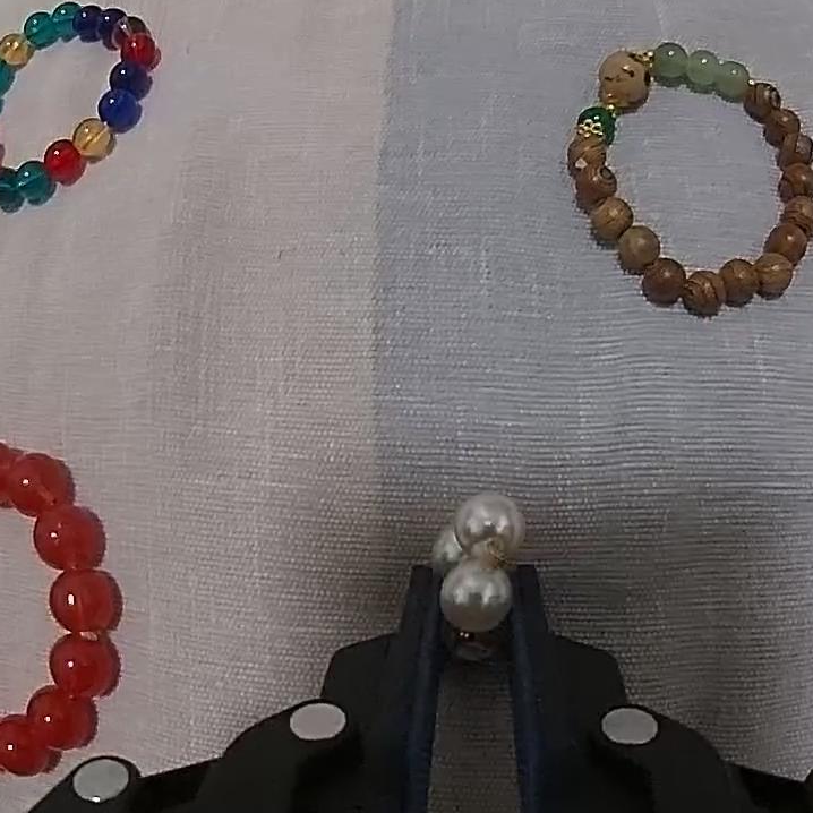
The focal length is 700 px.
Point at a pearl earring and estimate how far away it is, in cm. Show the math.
Location: (477, 547)
Edge pixels: (431, 560), (510, 575)
Apparent size = √((510 - 431)² + (575 - 560)²) = 80 px
Real size ≈ 1.4 cm
Depth = focal length × real size / apparent size = 700 × 1.4 / 80 = 12.2 cm
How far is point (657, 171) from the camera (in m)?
0.136
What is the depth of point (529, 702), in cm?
8.3
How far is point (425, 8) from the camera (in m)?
0.147
